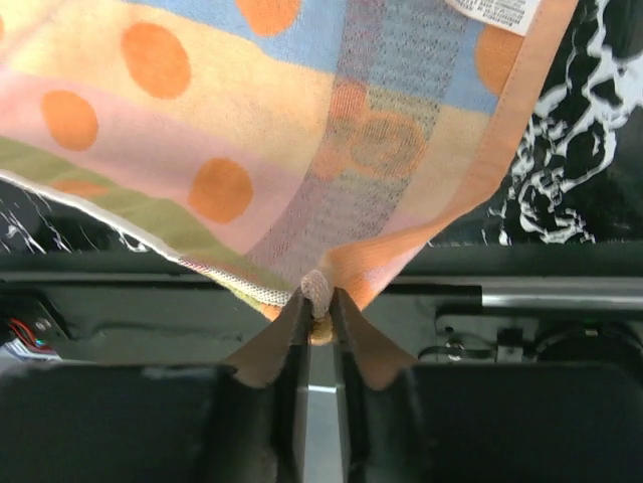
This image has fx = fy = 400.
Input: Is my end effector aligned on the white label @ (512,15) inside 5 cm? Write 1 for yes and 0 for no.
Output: 0
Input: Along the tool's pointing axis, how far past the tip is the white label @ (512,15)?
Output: 4.6 in
